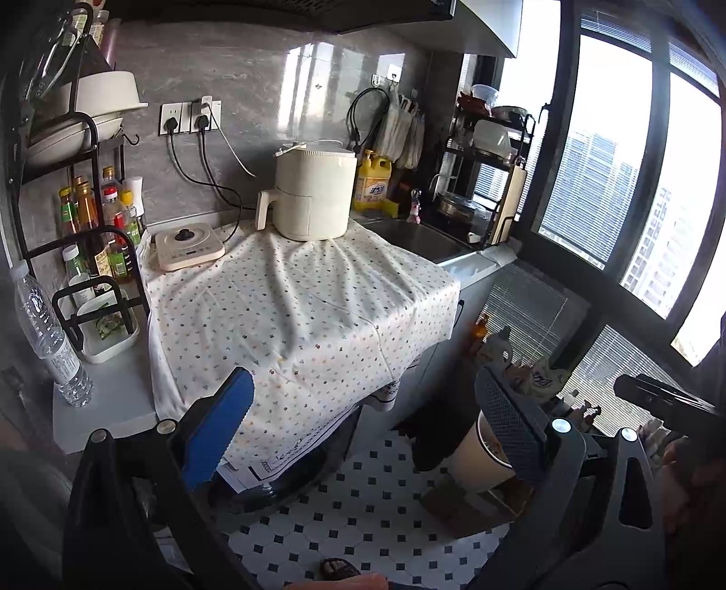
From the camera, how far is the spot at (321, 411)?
0.503 m

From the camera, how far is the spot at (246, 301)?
0.505 m

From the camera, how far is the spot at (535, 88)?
0.759 m

